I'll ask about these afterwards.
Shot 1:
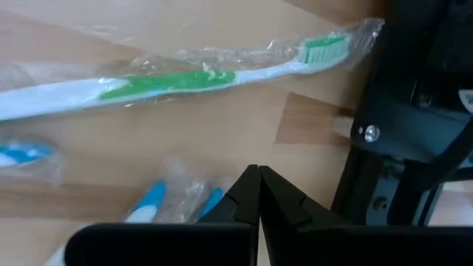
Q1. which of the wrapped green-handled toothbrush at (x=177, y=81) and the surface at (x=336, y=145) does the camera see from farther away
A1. the surface at (x=336, y=145)

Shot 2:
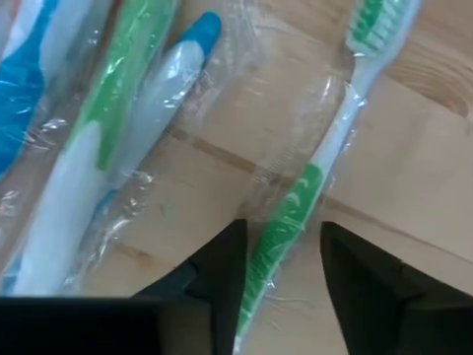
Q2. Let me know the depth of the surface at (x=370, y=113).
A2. 0.099 metres

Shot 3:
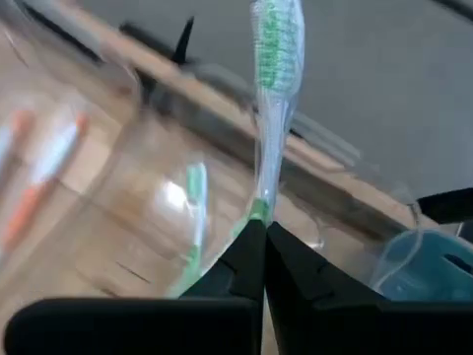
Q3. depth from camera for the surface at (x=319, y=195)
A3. 0.277 metres

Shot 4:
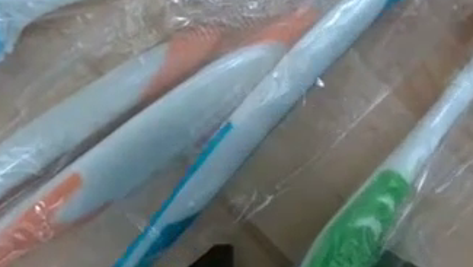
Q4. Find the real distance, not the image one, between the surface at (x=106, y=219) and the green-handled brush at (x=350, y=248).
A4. 0.051 metres

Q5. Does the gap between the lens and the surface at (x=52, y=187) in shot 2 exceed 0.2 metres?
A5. no

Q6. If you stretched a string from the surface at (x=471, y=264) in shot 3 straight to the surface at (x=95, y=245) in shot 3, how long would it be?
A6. 0.274 metres

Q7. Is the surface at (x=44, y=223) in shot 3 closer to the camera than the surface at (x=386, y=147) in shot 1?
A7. no

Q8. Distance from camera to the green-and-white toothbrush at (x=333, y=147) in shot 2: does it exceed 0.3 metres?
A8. no

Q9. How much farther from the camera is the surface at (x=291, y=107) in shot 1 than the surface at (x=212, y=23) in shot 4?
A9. 0.044 metres

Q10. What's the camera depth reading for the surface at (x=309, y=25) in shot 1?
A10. 0.135 metres

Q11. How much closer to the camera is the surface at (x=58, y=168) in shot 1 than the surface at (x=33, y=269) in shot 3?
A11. 0.132 metres

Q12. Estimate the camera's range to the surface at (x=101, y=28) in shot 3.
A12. 0.274 metres

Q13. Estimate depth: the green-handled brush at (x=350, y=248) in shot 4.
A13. 0.085 metres

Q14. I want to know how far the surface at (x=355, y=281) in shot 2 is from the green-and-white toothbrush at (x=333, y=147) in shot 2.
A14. 0.043 metres

